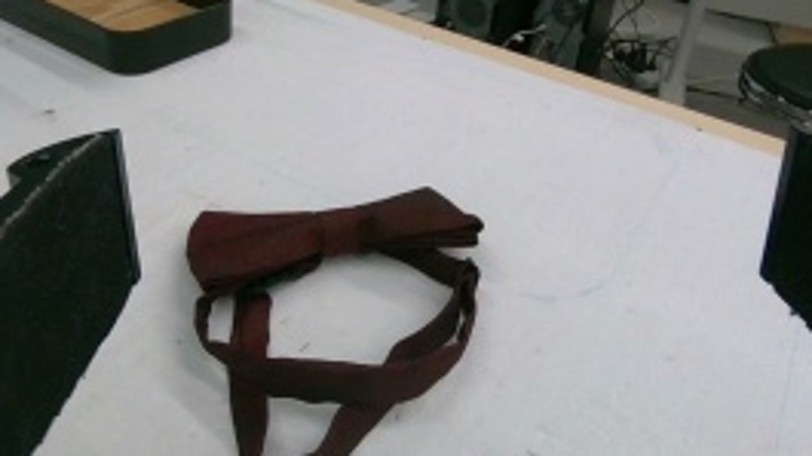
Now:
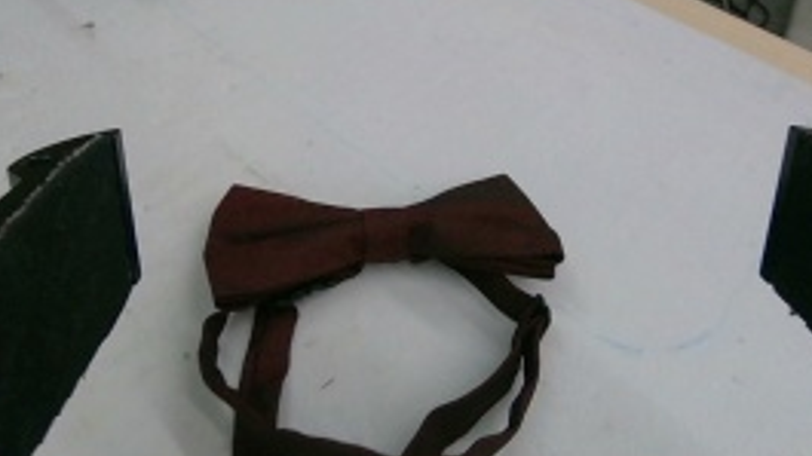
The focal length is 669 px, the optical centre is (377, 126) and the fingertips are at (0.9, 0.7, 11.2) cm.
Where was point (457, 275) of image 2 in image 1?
[398, 261]
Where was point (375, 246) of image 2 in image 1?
[331, 236]
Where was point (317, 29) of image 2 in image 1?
[255, 102]
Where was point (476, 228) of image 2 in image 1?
[411, 216]
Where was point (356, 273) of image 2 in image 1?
[316, 267]
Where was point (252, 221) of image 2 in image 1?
[225, 230]
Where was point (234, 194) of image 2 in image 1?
[204, 217]
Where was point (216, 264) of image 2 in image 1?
[200, 261]
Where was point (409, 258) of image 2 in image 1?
[358, 249]
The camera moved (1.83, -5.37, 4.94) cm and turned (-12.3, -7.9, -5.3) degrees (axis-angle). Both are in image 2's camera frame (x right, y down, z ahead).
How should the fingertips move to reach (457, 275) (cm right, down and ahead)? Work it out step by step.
In image 1: (398, 261)
Lens distortion: small
With the camera's turn undone = (398, 261) rotated by (12.3, 7.9, 5.3) degrees = (484, 122)
Shift in y = 122 - 275 = -153 px
Pixels from centre = 122 - 126 = -4 px
Depth = (focal length * move down - pixels from centre * move ahead) / shift = (669 * (-5.37) - (-4) * 4.94) / (-153) = (-3592.53 - (-19.76)) / (-153) = -3572.77 / (-153) = 23.4 cm
Right of the camera = (x - centre x) * depth / focal length = (457 - 377) * 23.4 / 669 = 2.8 cm
Down from the camera = (y - centre y) * depth / focal length = (275 - 126) * 23.4 / 669 = 5.2 cm
From the fingertips = (right, down, depth) - fingertips = (2.8, 5.2, 23.4) - (0.9, 0.7, 11.2) = (1.9, 4.5, 12.2) cm
If I closed now, would that point be between the fingertips? no
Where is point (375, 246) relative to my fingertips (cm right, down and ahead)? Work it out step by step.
In image 1: (331, 236)
Lens distortion: small
With the camera's turn undone = (331, 236) rotated by (12.3, 7.9, 5.3) degrees = (420, 91)
Shift in y = 91 - 246 = -155 px
Pixels from centre = 91 - 126 = -35 px
Depth = (focal length * move down - pixels from centre * move ahead) / shift = (669 * (-5.37) - (-35) * 4.94) / (-155) = (-3592.53 - (-172.9)) / (-155) = -3419.63 / (-155) = 22.1 cm
Right of the camera = (x - centre x) * depth / focal length = (375 - 377) * 22.1 / 669 = -0.1 cm
Down from the camera = (y - centre y) * depth / focal length = (246 - 126) * 22.1 / 669 = 4.0 cm
From the fingertips = (right, down, depth) - fingertips = (-0.1, 4.0, 22.1) - (0.9, 0.7, 11.2) = (-1.0, 3.3, 10.9) cm
If I closed now, would that point be between the fingertips? no
